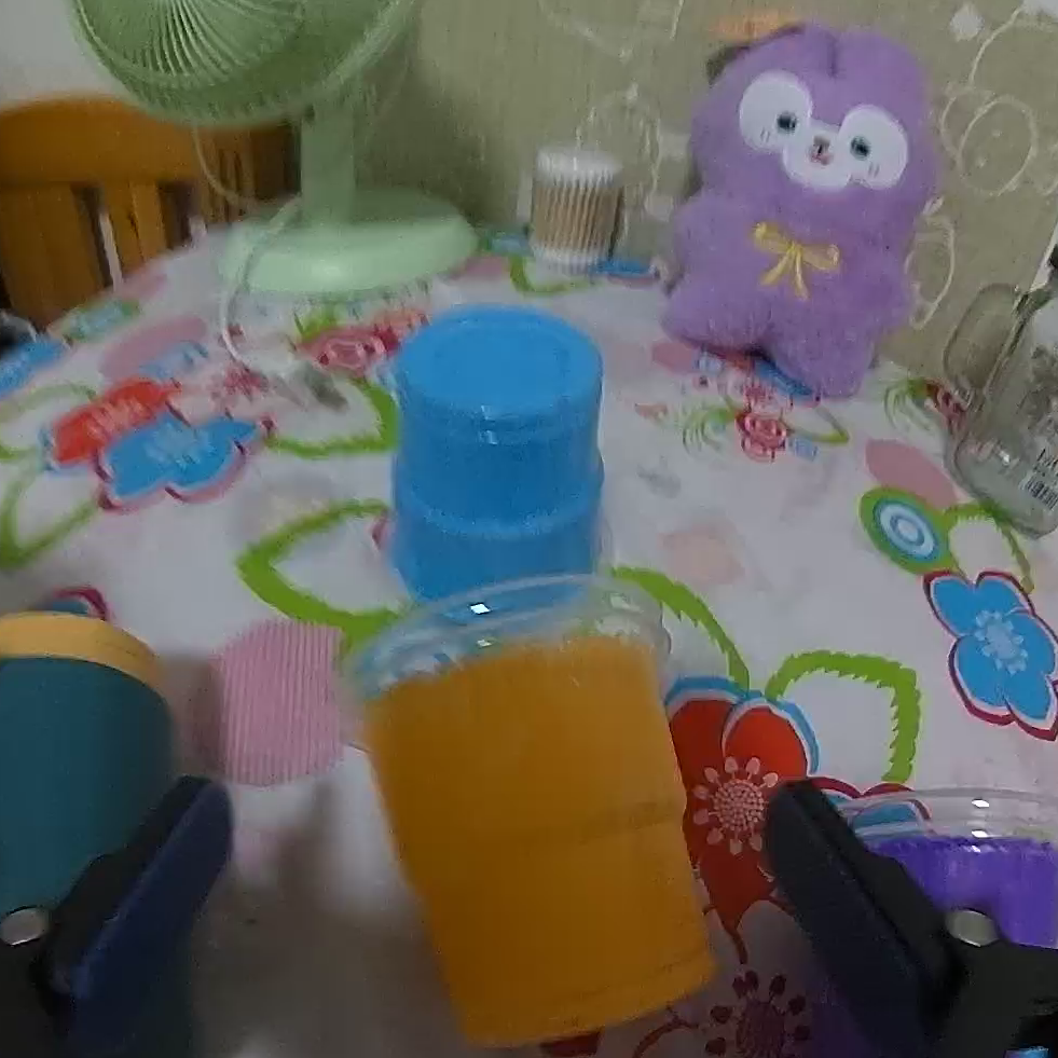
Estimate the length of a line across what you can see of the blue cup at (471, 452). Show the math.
Physical size ≈ 5.3 cm
Edge pixels: (398, 452), (599, 452)
Size in the image = 599 - 398 = 201 px
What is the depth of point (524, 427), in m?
0.151
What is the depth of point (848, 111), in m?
0.236
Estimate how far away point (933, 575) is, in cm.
24.0
